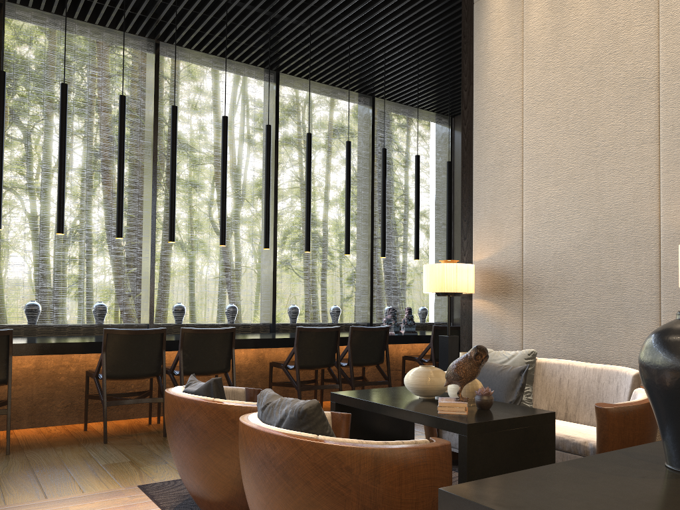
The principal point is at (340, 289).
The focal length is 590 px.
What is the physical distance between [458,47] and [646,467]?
586 centimetres

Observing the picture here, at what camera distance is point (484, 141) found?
176 inches

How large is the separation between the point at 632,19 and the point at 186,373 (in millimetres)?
3924

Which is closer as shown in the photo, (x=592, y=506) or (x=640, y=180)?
(x=592, y=506)

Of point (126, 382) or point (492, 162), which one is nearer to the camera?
point (492, 162)

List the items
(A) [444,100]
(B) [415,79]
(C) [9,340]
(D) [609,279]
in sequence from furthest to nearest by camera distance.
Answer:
1. (A) [444,100]
2. (B) [415,79]
3. (C) [9,340]
4. (D) [609,279]

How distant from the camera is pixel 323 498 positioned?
5.79 ft

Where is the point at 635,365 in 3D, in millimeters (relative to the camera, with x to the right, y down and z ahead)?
(1724, 442, 3433)

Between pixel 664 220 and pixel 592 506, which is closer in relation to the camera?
pixel 592 506

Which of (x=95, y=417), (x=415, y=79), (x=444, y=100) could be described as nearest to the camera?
(x=95, y=417)

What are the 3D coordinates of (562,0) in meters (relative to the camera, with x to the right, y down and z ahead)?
(1.48, -1.92, 3.91)

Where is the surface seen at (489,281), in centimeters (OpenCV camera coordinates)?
(111, -6, 438)

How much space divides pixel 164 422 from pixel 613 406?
3153 millimetres

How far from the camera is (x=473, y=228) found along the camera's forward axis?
4.54m

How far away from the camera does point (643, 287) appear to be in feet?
11.2

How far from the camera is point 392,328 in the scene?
6.44 meters

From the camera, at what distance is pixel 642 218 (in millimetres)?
3421

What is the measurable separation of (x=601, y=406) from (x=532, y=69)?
97.8 inches

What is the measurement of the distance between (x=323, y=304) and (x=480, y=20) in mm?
18710

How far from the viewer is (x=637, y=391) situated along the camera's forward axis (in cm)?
304

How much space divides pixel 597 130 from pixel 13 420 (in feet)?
15.6

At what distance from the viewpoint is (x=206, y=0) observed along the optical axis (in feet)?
18.9

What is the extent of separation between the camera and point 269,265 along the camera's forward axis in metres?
7.31
